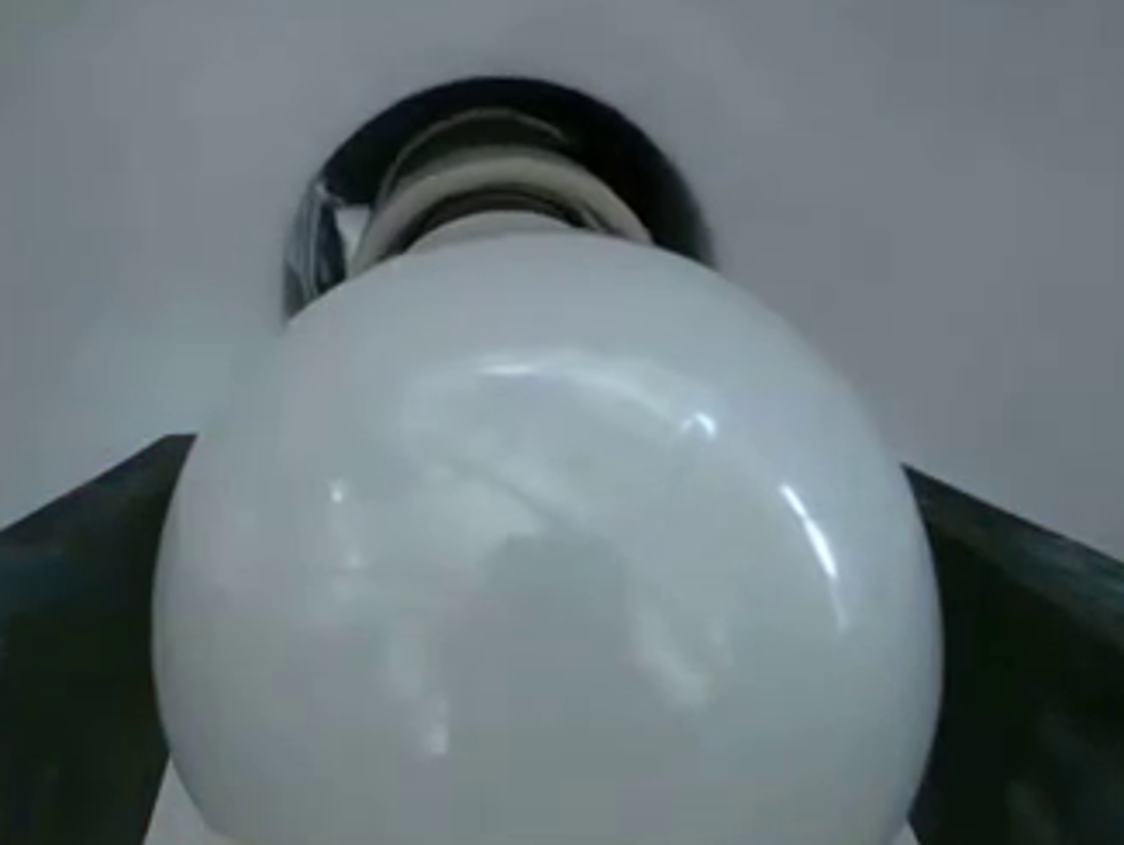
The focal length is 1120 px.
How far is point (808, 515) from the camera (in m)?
0.08
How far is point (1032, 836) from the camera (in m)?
0.07
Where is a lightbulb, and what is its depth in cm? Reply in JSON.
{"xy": [543, 581], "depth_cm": 7.4}
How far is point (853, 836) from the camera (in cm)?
7.5
